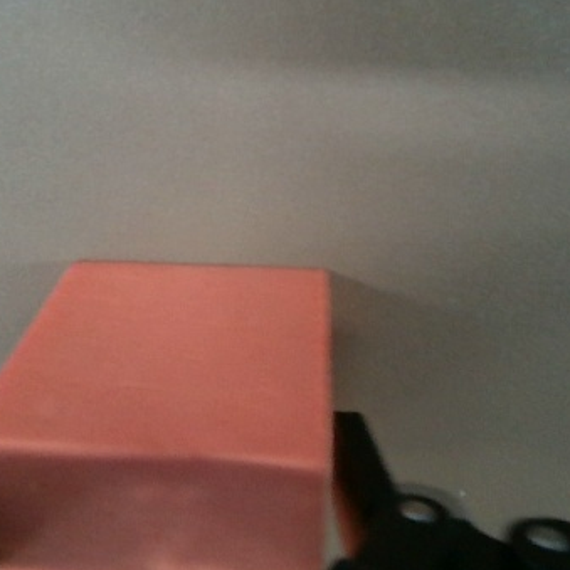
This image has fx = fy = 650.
How far off are the gripper fingertips from the orange block seen at (x=147, y=438)? (Unit: inches) Leave out the unit. Answer: 2.5
